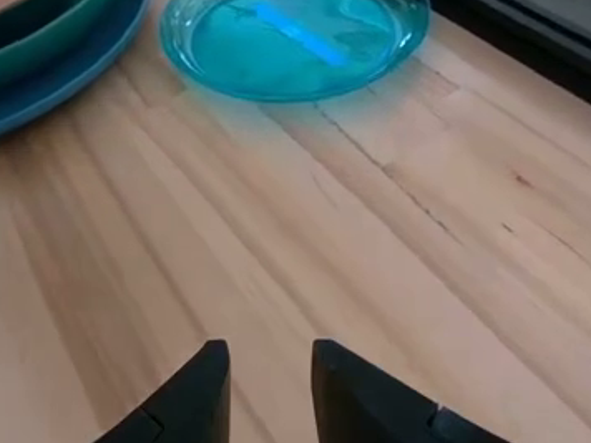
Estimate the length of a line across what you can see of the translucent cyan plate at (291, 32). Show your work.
True span ≈ 15.8 cm
Edge pixels: (161, 33), (425, 33)
Span in the image = 425 − 161 = 264 px
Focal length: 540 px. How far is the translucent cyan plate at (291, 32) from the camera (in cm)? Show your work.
Depth = focal length × true span ÷ span in the image = 540 × 15.8 ÷ 264 = 32.3 cm
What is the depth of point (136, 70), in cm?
32.3
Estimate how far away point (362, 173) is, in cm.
25.8
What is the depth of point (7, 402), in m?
0.210
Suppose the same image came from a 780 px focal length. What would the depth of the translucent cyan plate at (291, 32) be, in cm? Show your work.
Depth = focal length × true span ÷ span in the image = 780 × 15.8 ÷ 264 = 46.7 cm
